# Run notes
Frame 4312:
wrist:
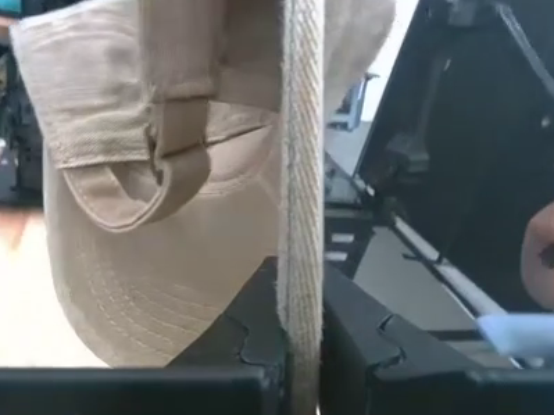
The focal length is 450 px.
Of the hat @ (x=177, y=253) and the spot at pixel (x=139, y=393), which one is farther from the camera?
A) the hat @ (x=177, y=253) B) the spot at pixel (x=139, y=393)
A) the hat @ (x=177, y=253)
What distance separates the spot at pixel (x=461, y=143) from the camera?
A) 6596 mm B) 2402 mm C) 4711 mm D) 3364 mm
B) 2402 mm
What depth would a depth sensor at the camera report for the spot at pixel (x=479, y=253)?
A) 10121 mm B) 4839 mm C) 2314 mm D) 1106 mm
C) 2314 mm
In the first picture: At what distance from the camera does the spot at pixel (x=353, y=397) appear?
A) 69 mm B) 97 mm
A) 69 mm
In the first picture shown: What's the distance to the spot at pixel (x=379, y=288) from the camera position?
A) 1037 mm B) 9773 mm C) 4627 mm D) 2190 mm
D) 2190 mm
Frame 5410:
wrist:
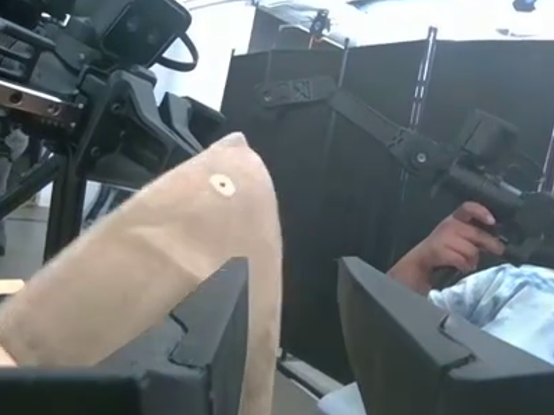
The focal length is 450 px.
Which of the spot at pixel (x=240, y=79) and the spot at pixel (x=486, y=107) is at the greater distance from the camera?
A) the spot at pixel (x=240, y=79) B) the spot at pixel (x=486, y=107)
A) the spot at pixel (x=240, y=79)
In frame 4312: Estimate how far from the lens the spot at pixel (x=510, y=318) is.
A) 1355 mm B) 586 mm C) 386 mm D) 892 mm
D) 892 mm
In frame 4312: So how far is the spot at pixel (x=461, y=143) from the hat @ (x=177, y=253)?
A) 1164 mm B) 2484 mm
B) 2484 mm
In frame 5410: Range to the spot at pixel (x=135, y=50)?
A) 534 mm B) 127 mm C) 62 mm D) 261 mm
D) 261 mm
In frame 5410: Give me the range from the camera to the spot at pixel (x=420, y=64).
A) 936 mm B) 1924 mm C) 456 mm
B) 1924 mm
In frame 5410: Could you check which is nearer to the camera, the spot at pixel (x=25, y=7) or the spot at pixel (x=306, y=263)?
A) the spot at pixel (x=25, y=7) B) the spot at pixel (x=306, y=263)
A) the spot at pixel (x=25, y=7)
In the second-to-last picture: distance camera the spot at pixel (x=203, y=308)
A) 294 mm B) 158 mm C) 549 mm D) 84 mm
B) 158 mm
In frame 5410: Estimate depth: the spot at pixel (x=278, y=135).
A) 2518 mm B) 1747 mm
A) 2518 mm
